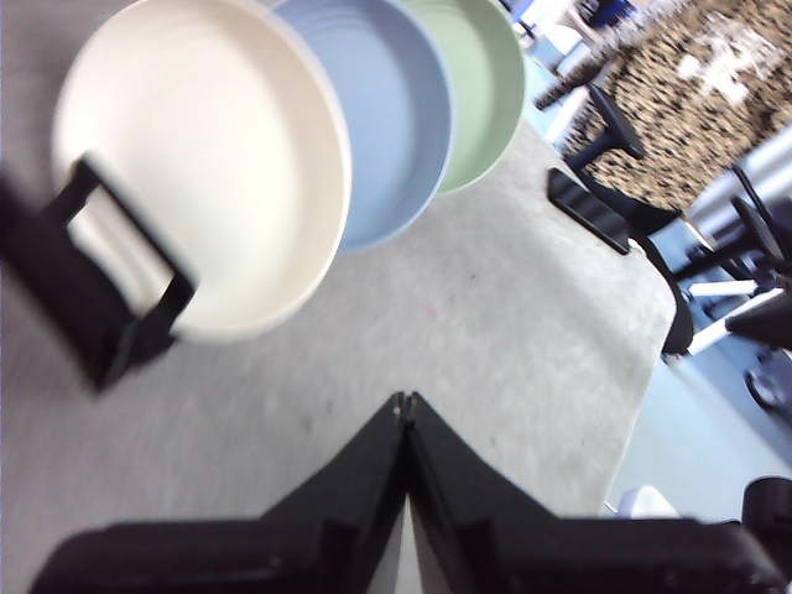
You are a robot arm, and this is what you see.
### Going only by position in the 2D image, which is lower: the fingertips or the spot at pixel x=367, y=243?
The fingertips are lower in the 2D image.

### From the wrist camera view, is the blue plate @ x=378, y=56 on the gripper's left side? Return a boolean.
True

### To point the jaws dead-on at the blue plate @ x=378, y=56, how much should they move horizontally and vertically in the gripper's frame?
It's 21 mm to the left and 92 mm up in the gripper's frame.

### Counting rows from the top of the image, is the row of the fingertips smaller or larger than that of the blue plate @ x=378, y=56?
The row number is larger for the fingertips.

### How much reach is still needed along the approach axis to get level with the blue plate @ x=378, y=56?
Roughly 339 mm ahead of the tips.

